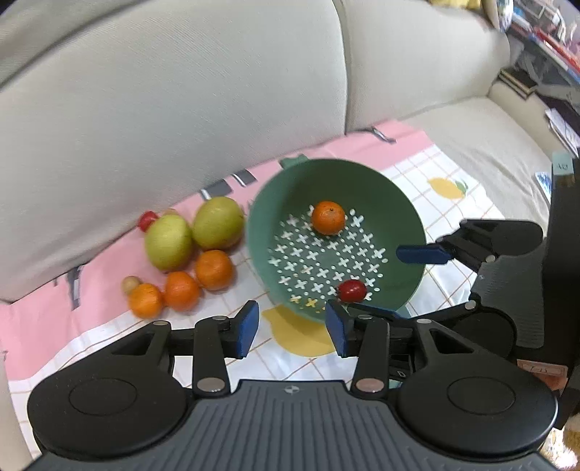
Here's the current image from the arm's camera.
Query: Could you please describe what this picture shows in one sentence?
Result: A black gripper is held over a patterned cloth with a green colander and several round green, orange and red fruits or vegetables, some of them inside the colander.
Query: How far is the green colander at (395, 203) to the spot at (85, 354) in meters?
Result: Roughly 0.441 metres.
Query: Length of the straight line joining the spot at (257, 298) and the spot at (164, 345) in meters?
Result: Roughly 0.240 metres.
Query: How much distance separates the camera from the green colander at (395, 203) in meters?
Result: Roughly 0.306 metres.
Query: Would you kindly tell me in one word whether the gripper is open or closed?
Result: Open
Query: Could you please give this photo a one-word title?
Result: Produce
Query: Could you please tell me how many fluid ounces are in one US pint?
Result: There are 16 US fluid ounces in one US pint.
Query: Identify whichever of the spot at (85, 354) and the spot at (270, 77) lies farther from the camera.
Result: The spot at (270, 77).
